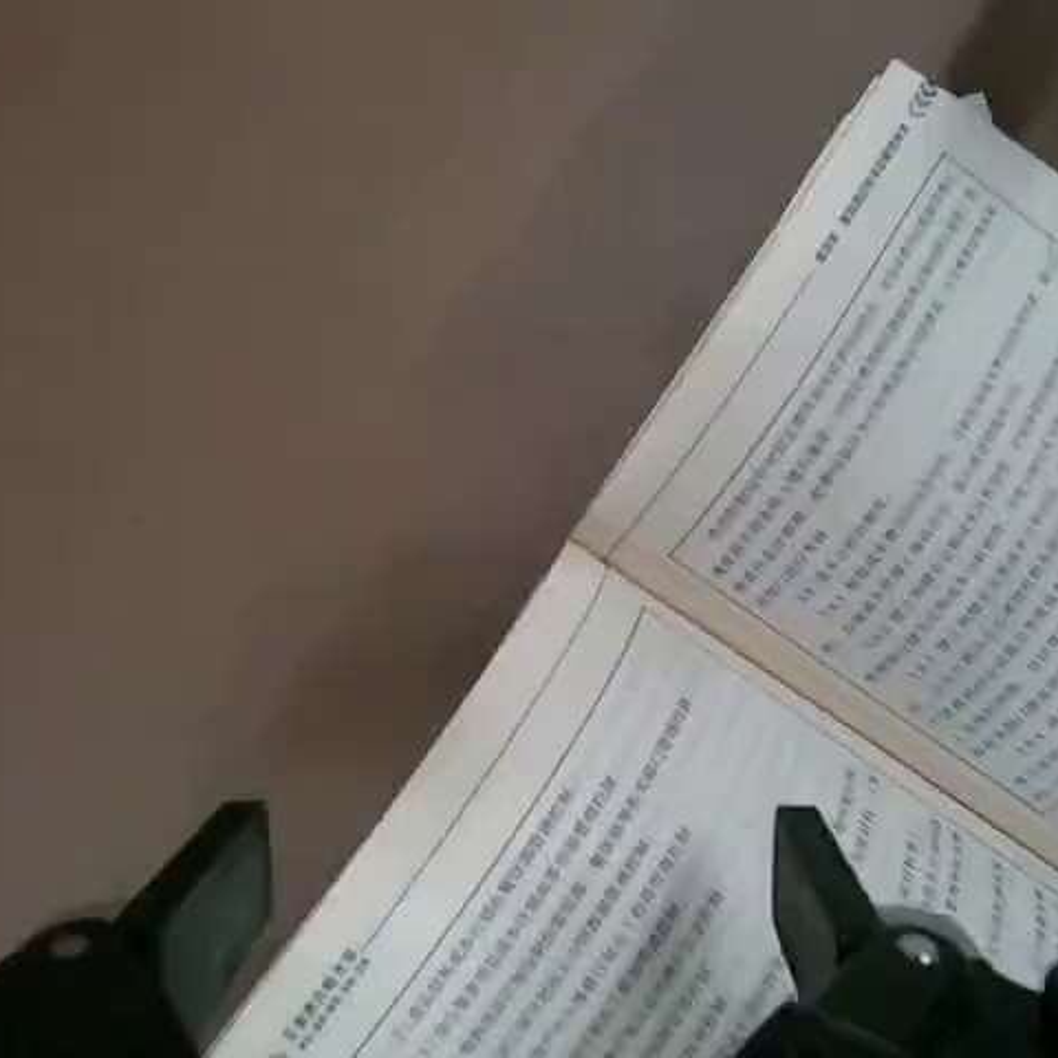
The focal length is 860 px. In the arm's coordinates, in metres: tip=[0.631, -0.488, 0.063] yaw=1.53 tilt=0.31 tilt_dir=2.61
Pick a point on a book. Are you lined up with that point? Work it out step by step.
Book: at (918, 571)
Spot straight below the gripper: (517, 799)
Gap right in the image ~ 0.098 m
Gap up in the image ~ 0.050 m
Image right, in the arm's axes = (cos(yaw), sin(yaw)) = (cos(1.53), sin(1.53)) = (0.041, 0.999)
Image up, in the arm's axes = (-sin(yaw), cos(yaw)) = (-0.999, 0.041)
Move = gap right * image right + gap up * image up = 0.098 * (0.041, 0.999) + 0.050 * (-0.999, 0.041) = (-0.046, 0.100) m
Goal = tip + move = (0.631, -0.488) + (-0.046, 0.100) = (0.585, -0.388) m
Distance to move = sqrt((-0.046)**2 + 0.100**2) = 0.110 m
Lined up (within 0.02 m)? 0.110 >= 0.02, so no
